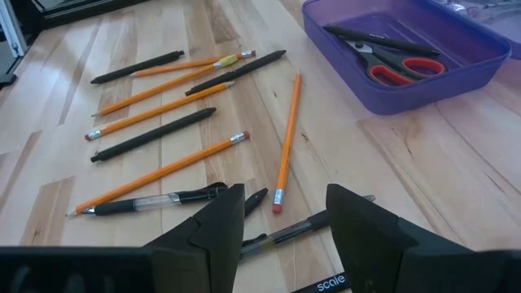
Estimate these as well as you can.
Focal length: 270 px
Suppose the picture were reflected as in a mirror. Where would the gripper sit relative to the black grip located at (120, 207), left or right?
Left
Sideways bump of the black grip with the gripper: trailing edge is left or right, camera view?
Right
